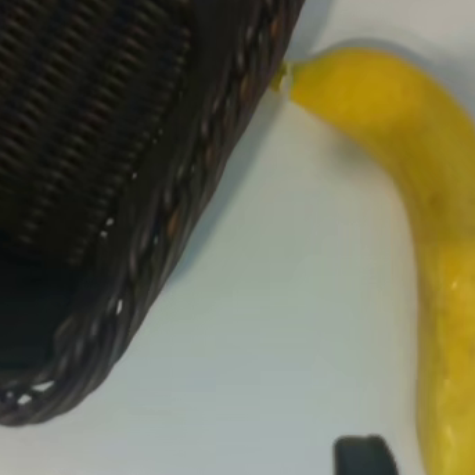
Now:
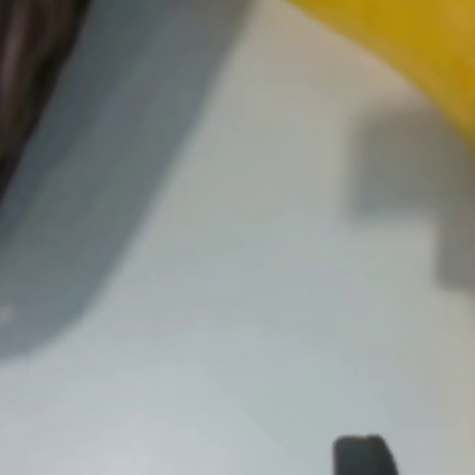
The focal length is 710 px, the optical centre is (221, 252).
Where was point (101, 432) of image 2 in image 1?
[220, 329]
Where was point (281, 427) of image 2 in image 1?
[309, 326]
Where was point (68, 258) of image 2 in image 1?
[202, 245]
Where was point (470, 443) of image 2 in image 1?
[397, 333]
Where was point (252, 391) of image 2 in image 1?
[294, 309]
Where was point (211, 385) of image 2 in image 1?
[274, 306]
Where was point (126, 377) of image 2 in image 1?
[232, 303]
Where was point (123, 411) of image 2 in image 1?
[231, 319]
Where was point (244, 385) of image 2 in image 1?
[290, 307]
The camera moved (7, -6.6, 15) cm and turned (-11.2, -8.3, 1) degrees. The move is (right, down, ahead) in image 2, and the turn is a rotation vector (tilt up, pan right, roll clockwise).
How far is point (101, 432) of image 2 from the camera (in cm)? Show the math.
Match in image 1: (220, 329)
Lens distortion: small
Without the rotation = (220, 329) rotated by (11.2, 8.3, -1) degrees = (324, 189)
Shift in y = 189 - 432 = -243 px
Pixels from centre = 189 - 252 = -63 px
Depth = (focal length · move down - pixels from centre · move ahead) / shift = (710 · (-6.6) - (-63) · 15) / (-243) = (-4686 - (-945)) / (-243) = -3741 / (-243) = 15.4 cm
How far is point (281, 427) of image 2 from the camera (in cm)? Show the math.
Match in image 1: (309, 326)
Lens distortion: small
Without the rotation = (309, 326) rotated by (11.2, 8.3, -1) degrees = (416, 184)
Shift in y = 184 - 427 = -243 px
Pixels from centre = 184 - 252 = -68 px
Depth = (focal length · move down - pixels from centre · move ahead) / shift = (710 · (-6.6) - (-68) · 15) / (-243) = (-4686 - (-1020)) / (-243) = -3666 / (-243) = 15.1 cm
